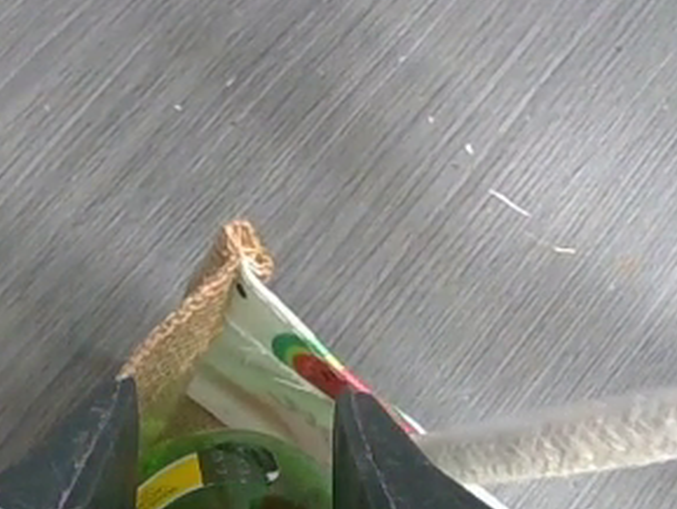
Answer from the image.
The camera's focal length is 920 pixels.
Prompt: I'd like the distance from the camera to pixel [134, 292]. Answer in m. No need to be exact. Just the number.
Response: 0.31

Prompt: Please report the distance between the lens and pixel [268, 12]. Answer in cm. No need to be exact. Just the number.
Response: 34

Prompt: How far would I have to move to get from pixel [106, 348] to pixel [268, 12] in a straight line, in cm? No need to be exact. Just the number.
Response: 14

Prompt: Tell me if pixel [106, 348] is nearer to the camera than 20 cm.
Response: no

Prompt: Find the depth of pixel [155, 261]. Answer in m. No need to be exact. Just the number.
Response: 0.32

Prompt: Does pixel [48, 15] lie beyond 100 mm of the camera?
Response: yes

